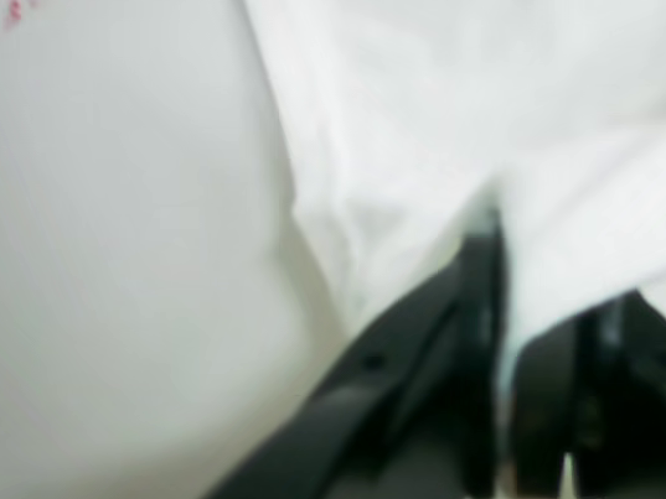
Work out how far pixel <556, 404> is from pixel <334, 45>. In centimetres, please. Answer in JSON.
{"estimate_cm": 17}
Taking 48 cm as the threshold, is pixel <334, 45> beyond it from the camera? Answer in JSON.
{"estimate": false}
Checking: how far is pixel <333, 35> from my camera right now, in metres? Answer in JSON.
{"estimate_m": 0.23}
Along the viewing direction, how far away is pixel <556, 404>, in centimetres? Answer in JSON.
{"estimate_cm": 9}
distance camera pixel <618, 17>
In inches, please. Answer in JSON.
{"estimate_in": 7}
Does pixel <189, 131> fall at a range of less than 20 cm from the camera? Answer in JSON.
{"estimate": false}
